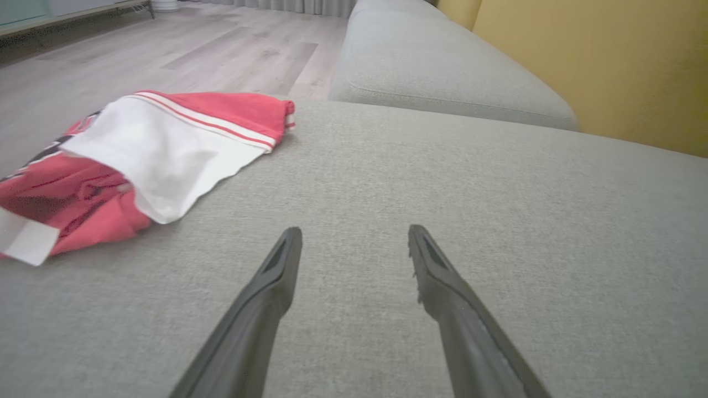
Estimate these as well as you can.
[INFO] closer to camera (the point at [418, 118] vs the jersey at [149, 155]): jersey at [149, 155]
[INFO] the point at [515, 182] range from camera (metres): 0.254
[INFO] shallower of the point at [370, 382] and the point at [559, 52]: point at [370, 382]
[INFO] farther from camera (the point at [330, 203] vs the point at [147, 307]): point at [330, 203]
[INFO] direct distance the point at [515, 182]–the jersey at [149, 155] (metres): 0.305
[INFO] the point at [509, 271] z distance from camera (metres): 0.183
